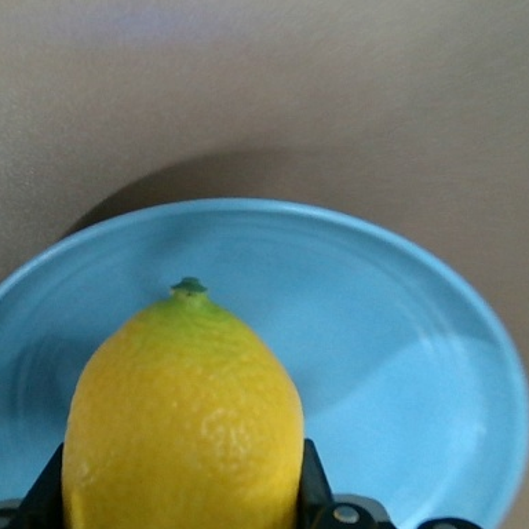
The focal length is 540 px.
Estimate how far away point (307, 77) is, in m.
0.16
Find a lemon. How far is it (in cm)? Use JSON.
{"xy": [186, 433], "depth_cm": 12.3}
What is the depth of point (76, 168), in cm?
17.0
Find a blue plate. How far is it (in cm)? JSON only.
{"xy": [404, 367], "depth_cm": 18.7}
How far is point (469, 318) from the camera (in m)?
0.17
